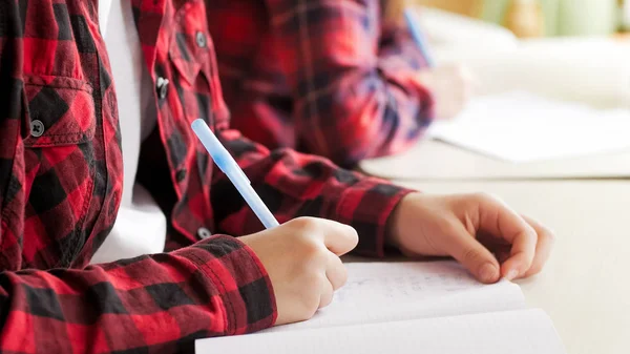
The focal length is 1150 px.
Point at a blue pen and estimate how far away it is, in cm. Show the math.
Pixel: (233, 172)
Edges: (194, 121), (273, 226)
Apparent size = √((273 − 194)² + (226 − 121)²) = 131 px
Physical size ≈ 9.8 cm
Distance from the camera = focal length × physical size / apparent size = 1150 × 9.8 / 131 = 86.0 cm
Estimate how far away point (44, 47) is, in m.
0.78
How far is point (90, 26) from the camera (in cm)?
83.5
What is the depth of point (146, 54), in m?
0.94
